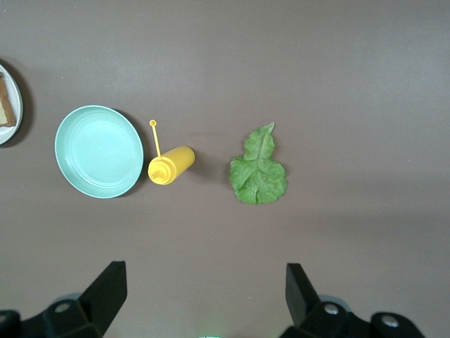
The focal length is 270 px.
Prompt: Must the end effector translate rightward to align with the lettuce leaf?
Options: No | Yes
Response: Yes

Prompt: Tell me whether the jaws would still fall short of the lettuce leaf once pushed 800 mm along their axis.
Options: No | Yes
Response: No

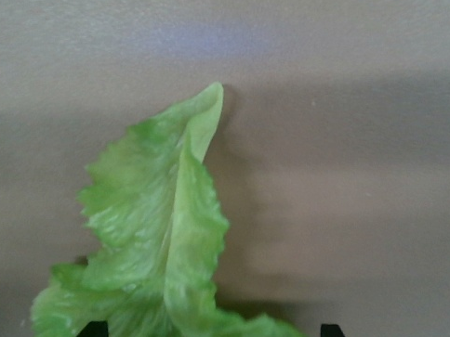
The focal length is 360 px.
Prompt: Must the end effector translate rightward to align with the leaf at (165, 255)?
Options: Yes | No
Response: No

